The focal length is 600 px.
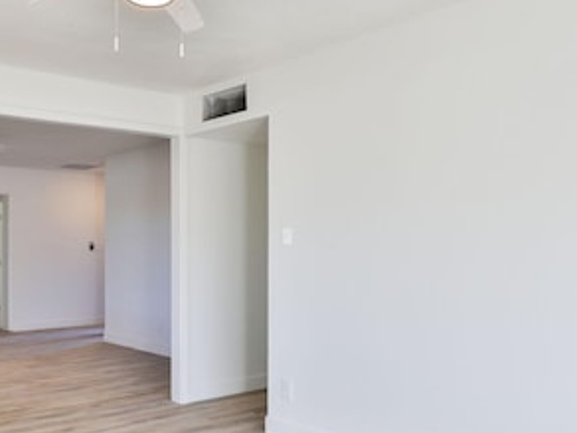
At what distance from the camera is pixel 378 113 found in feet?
12.0

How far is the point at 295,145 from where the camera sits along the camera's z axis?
413 cm

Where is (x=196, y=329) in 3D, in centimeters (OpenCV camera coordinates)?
(-77, 93, 490)

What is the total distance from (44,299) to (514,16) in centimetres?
754

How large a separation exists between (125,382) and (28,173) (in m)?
4.48

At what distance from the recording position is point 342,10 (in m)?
3.33

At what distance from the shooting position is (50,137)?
6.24 m

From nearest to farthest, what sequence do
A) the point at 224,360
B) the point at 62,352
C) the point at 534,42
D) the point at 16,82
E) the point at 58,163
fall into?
the point at 534,42, the point at 16,82, the point at 224,360, the point at 62,352, the point at 58,163

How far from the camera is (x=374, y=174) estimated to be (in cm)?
369

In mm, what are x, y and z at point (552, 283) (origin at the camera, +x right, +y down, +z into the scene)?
(1177, 315, 2996)

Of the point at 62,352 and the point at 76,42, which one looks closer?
the point at 76,42

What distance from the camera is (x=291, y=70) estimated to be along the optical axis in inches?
164

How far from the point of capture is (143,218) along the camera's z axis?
284 inches

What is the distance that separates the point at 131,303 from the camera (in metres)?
7.32

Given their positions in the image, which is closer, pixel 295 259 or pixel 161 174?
pixel 295 259

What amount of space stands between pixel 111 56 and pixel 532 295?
2.81m

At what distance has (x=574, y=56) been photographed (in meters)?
2.97

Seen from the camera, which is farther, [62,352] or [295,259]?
[62,352]

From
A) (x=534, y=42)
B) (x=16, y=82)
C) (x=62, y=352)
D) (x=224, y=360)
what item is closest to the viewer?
(x=534, y=42)

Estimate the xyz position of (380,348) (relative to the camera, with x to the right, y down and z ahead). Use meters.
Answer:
(0.51, 0.77, 3.60)

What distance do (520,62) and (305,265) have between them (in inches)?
66.9

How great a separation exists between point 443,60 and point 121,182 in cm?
507

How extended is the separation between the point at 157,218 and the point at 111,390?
8.13 ft
